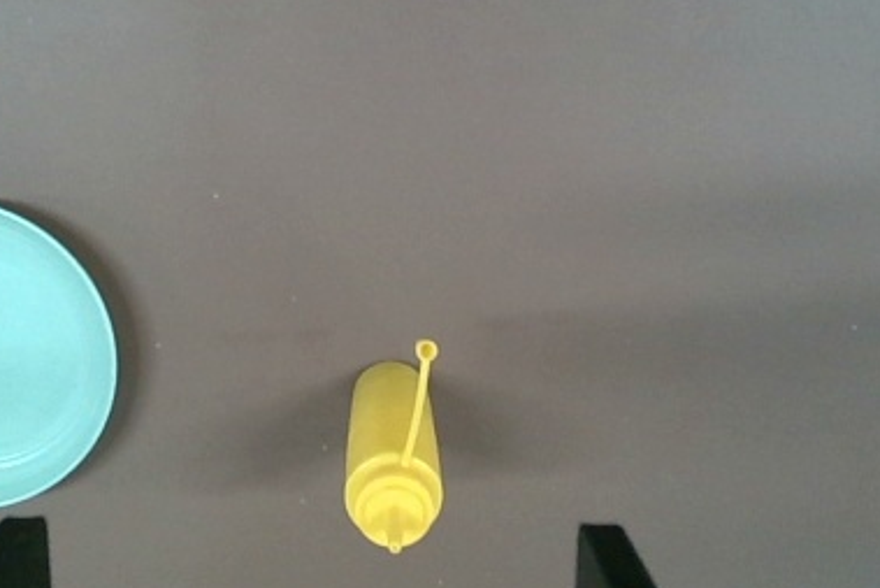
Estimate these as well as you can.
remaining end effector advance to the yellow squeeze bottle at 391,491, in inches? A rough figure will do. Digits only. 10
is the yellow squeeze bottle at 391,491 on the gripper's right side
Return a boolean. True
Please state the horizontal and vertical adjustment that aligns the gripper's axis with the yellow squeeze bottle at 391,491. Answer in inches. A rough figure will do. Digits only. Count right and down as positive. [1, 4]
